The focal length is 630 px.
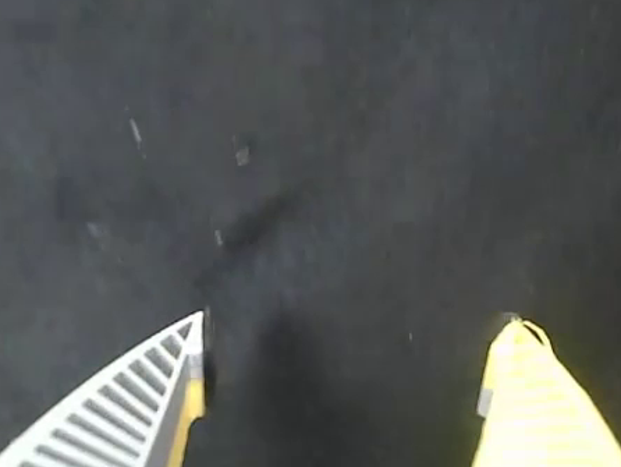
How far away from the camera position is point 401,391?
0.445 ft

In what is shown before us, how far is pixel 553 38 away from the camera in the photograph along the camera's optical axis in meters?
0.14

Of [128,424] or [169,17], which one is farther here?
[169,17]

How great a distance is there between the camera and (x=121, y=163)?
0.14 meters

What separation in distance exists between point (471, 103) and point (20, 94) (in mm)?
99

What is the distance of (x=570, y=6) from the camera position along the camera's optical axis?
0.466 feet

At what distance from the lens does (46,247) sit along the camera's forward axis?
13.4 centimetres

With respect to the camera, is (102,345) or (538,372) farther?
(102,345)

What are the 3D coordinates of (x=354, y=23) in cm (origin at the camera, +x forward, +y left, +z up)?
(14.0, -0.9, 4.6)

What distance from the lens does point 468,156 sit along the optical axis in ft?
0.46

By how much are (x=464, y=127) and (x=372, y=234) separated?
0.098ft

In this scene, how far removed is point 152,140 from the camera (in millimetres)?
136

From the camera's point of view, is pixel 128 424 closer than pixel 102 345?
Yes

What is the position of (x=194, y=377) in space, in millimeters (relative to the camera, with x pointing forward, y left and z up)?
(110, 20, -25)

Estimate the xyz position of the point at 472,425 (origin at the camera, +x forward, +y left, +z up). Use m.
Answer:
(0.136, -0.033, -0.040)

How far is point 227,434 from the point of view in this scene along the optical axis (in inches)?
5.27

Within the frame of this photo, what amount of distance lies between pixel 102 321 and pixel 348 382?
5.5 cm

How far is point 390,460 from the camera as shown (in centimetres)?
13.5

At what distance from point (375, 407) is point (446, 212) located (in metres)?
0.04
